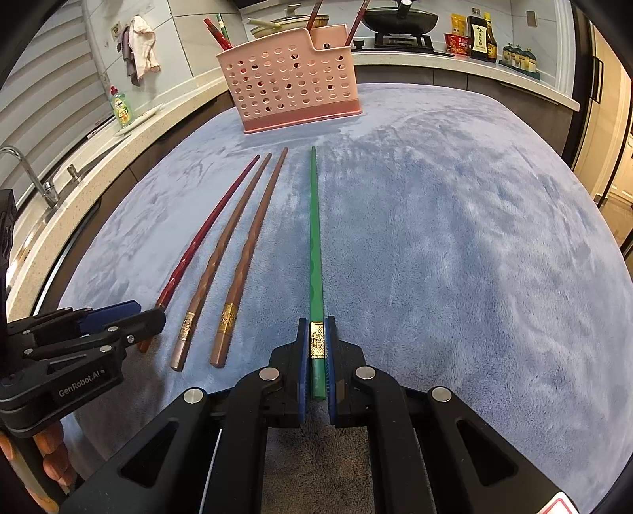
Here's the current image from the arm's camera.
1. Of the spot at <121, 330> and the pink holder at pixel <290, 85>, which has the smaller depth?
spot at <121, 330>
2. Check: the green chopstick at pixel <315, 237> nearer than 300 mm to camera? Answer yes or no.
Yes
3. Guess how far the spot at <418, 246> is from the lens. Report lengths in mm.
144
4. Estimate depth: the spot at <343, 358>. Report lengths in mm.
85
5. Tell me the distance from the camera to the spot at <243, 317>. Report lengths in mm.
139
